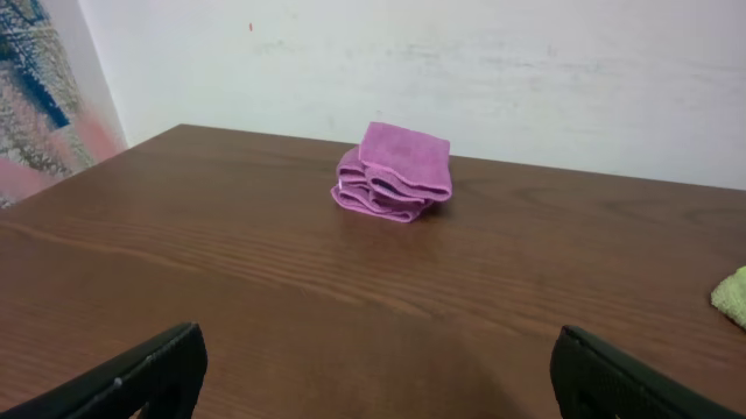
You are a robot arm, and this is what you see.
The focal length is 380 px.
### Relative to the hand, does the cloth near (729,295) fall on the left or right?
right

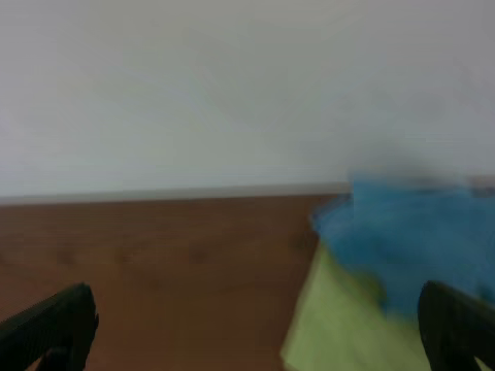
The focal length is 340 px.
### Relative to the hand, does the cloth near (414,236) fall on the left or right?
right

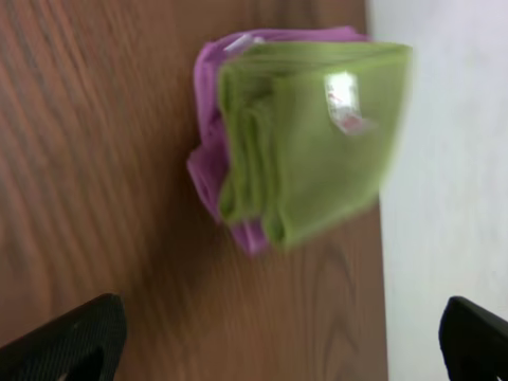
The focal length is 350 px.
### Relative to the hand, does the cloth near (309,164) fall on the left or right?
right

